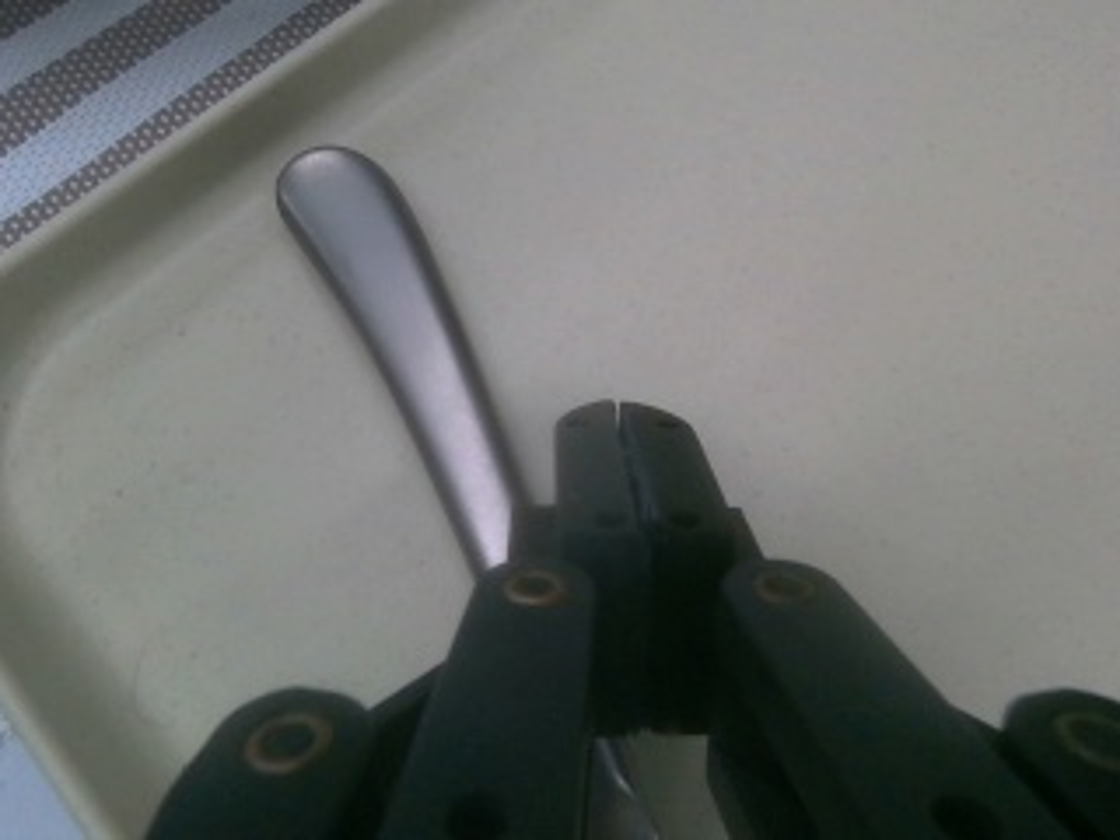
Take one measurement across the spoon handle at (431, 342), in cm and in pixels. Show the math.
Real size ≈ 1.4 cm
Edges: (381, 370), (461, 327)
Size in the image = √((461 - 381)² + (370 - 327)²) = 91 px
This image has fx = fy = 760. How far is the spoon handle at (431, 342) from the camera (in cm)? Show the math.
Depth = focal length · real size / size in the image = 760 · 1.4 / 91 = 11.7 cm
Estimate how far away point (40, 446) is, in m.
0.116
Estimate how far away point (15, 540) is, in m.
0.110
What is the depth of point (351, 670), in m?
0.108
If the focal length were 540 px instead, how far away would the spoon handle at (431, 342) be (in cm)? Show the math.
Depth = focal length · real size / size in the image = 540 · 1.4 / 91 = 8.3 cm
